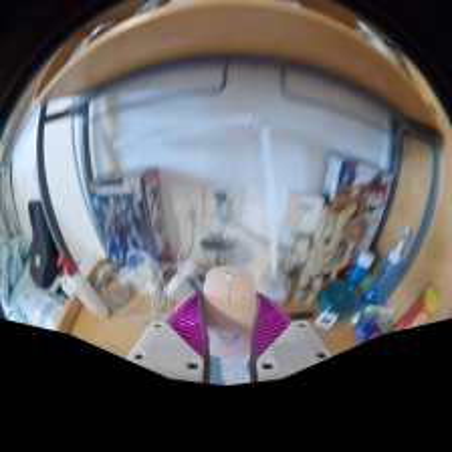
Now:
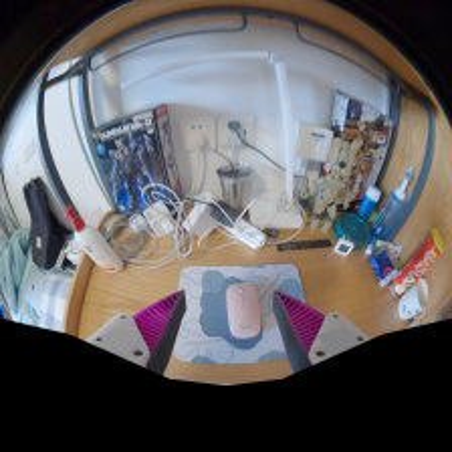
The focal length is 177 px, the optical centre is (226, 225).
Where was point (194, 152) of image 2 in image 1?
[182, 218]
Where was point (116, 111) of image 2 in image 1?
[113, 165]
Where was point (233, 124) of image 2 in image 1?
[219, 194]
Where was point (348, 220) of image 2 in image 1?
[335, 290]
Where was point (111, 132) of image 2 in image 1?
[105, 188]
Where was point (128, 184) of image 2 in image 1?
[119, 240]
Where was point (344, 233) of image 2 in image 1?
[329, 303]
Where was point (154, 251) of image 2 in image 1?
[137, 307]
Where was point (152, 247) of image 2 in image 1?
[136, 303]
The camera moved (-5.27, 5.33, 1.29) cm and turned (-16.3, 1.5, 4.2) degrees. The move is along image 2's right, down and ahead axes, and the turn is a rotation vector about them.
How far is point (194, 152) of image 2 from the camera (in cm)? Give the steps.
Match in image 1: (182, 218)
Lens distortion: too large to triangulate
Depth ~ 43.4 cm
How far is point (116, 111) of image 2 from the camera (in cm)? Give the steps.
Match in image 1: (113, 165)
Lens distortion: too large to triangulate
Depth ~ 32.2 cm
